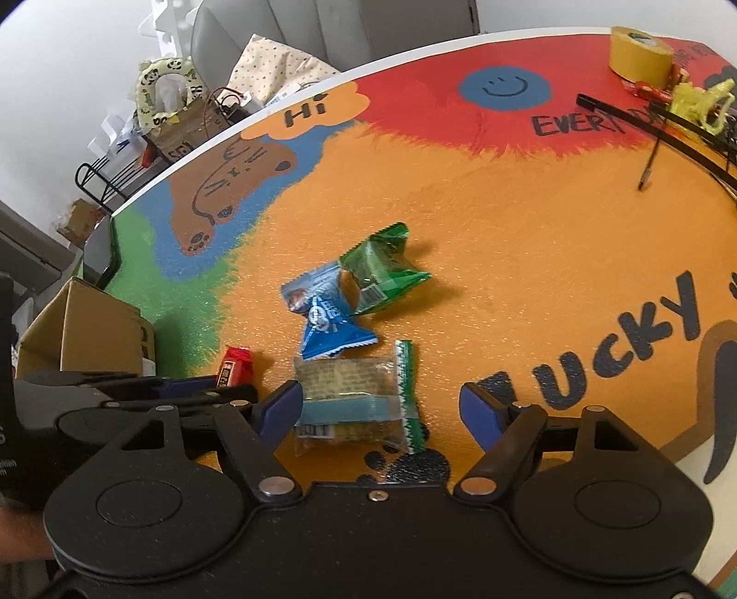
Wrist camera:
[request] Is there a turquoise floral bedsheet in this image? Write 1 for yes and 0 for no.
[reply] 0
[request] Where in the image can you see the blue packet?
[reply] (x=324, y=318)
